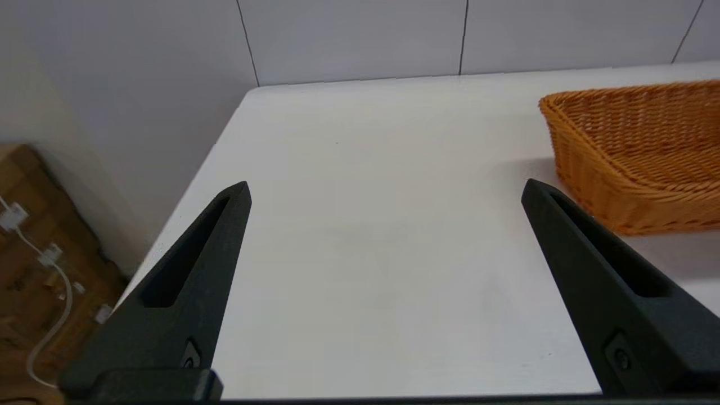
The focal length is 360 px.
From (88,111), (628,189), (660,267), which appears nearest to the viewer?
(628,189)

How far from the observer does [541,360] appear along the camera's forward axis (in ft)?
0.918

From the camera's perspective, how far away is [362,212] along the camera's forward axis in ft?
1.373

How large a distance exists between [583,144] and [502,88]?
1.182ft

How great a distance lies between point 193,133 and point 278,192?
0.439m

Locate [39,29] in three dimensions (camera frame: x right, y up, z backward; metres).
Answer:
(-0.575, 0.314, -0.636)

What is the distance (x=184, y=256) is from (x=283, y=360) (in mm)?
229

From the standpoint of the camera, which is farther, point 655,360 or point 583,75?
point 583,75

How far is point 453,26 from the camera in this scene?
655 mm

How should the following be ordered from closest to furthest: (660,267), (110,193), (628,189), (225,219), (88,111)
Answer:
(225,219) → (628,189) → (660,267) → (88,111) → (110,193)

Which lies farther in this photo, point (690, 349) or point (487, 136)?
point (487, 136)

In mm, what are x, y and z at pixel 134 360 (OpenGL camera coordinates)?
(-40, -27, -63)

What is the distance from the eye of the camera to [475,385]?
268 mm

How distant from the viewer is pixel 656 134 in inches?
18.06

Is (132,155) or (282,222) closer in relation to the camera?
(282,222)

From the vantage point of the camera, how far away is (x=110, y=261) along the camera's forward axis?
42.42 inches

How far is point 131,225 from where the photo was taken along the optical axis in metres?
0.982

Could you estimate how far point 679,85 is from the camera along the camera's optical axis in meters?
0.430

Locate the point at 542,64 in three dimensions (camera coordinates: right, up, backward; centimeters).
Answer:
(34.9, 28.1, -71.0)

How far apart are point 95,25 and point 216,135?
0.888 ft

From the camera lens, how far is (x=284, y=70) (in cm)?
69.5

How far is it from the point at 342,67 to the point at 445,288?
51.2 centimetres

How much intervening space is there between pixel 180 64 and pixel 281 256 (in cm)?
51.7
